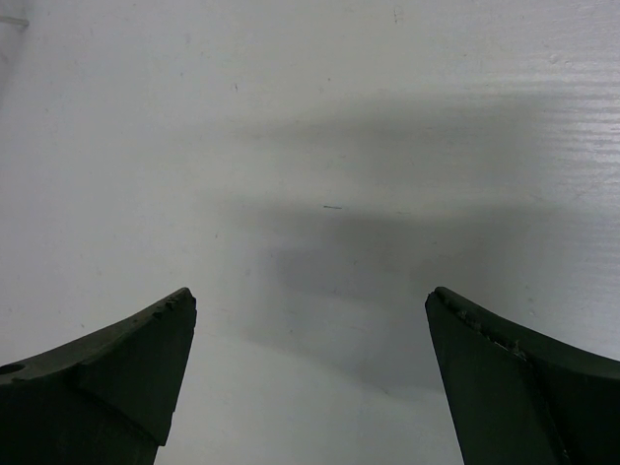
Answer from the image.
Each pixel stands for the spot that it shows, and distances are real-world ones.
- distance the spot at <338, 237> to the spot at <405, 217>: 35mm.
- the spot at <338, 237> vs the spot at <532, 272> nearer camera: The spot at <532, 272>.
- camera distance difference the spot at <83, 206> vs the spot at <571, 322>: 133mm.
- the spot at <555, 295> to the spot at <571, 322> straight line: 12mm.
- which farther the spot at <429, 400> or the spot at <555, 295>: The spot at <429, 400>.
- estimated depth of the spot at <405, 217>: 173mm.
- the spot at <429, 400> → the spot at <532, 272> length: 79mm.
